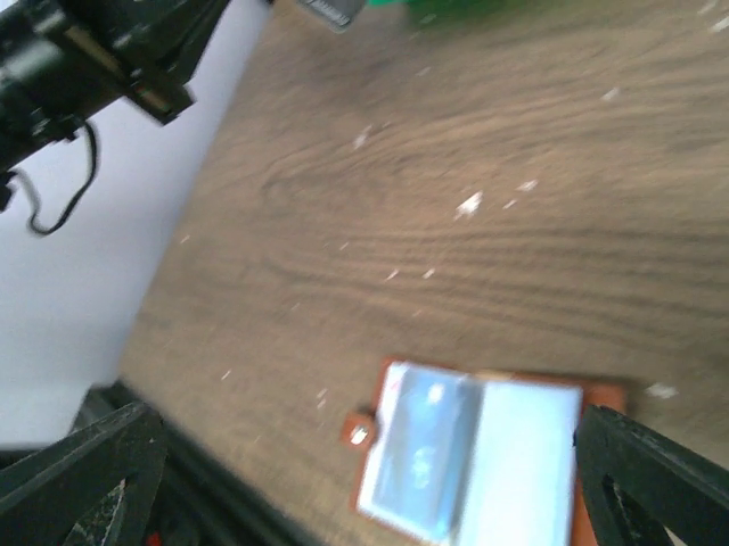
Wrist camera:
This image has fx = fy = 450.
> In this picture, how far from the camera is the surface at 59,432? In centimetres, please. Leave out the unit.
64.5
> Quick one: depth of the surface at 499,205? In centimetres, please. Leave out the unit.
30.8
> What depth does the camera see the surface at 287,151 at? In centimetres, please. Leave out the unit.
52.5
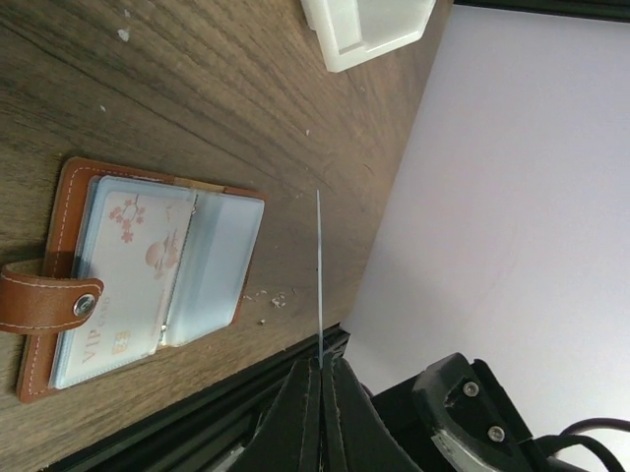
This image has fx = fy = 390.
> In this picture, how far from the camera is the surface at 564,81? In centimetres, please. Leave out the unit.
71.3
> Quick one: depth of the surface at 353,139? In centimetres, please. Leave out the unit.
45.0
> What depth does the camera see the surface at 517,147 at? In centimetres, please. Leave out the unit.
72.7
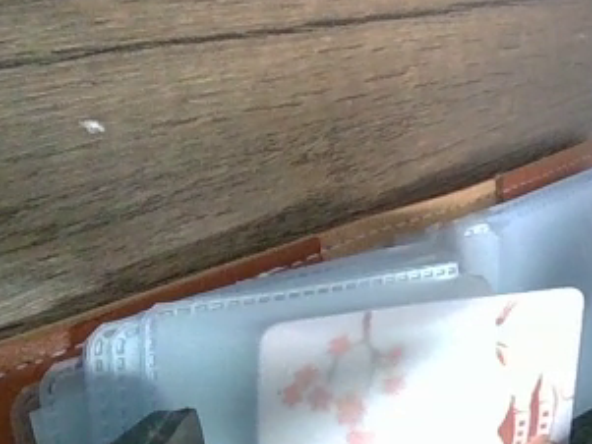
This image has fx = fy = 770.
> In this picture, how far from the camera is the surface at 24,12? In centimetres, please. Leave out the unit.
9.5
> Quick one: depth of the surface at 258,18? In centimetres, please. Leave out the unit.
11.6
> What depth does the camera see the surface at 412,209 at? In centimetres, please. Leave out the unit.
13.7
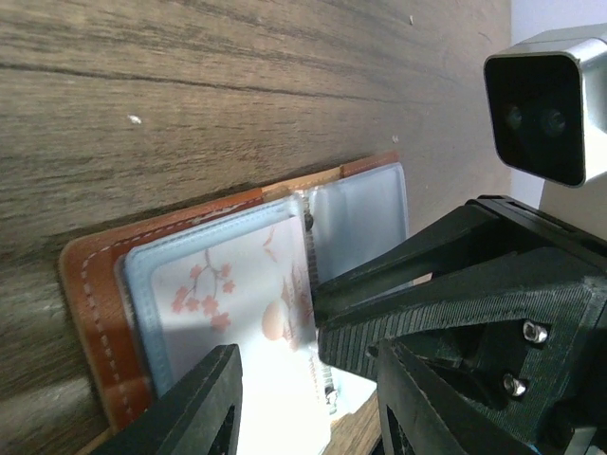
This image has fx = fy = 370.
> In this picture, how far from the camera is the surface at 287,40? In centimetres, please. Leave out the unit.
12.7
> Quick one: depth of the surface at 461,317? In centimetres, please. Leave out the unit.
10.9
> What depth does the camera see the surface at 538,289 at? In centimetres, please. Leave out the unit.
10.3
